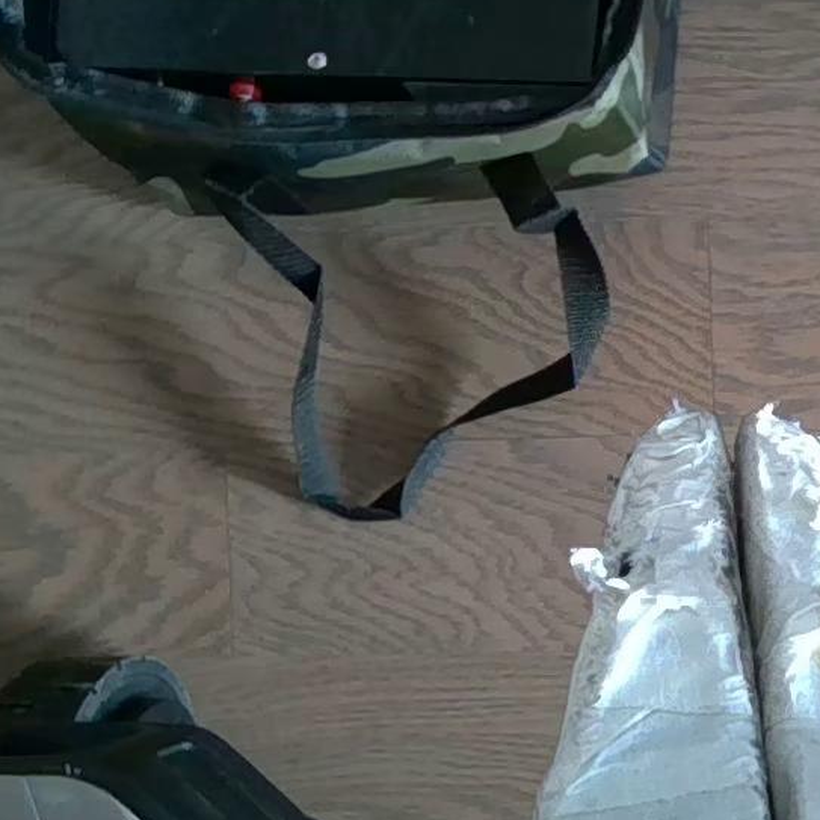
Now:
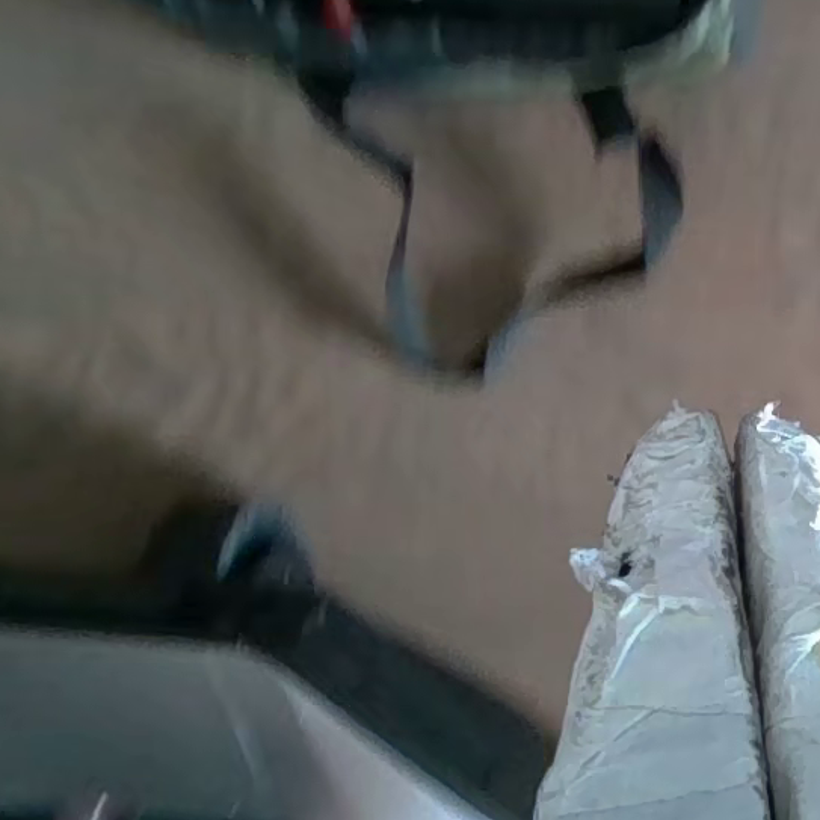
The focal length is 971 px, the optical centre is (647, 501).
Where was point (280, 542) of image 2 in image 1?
[159, 712]
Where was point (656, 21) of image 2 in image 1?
[568, 93]
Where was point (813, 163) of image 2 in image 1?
[740, 275]
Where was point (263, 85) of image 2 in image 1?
[175, 231]
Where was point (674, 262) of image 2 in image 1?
[602, 381]
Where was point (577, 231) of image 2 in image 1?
[500, 359]
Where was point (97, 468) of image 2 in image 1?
out of view
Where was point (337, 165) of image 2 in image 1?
[248, 301]
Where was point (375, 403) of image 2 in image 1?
[280, 552]
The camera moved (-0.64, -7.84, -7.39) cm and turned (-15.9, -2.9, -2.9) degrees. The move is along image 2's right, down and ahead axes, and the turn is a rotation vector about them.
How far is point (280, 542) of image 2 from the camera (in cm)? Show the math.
In image 1: (159, 712)
Lens distortion: small
Without the rotation = (159, 712) rotated by (15.9, 2.9, 2.9) degrees = (224, 415)
Parallax in y = 415 - 542 = -127 px
Pixels from centre = 415 - 501 = -86 px
Depth = (focal length · move down - pixels from centre · move ahead) / parallax = (971 · (-7.84) - (-86) · (-7.39)) / (-127) = (-7612.64 - 635.54) / (-127) = -8248.18 / (-127) = 64.9 cm
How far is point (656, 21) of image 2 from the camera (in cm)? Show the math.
In image 1: (568, 93)
Lens distortion: small
Without the rotation = (568, 93) rotated by (15.9, 2.9, 2.9) degrees = (640, -278)
Parallax in y = -278 - 21 = -299 px
Pixels from centre = -278 - 501 = -779 px
Depth = (focal length · move down - pixels from centre · move ahead) / parallax = (971 · (-7.84) - (-779) · (-7.39)) / (-299) = (-7612.64 - 5756.81) / (-299) = -13369.45 / (-299) = 44.7 cm
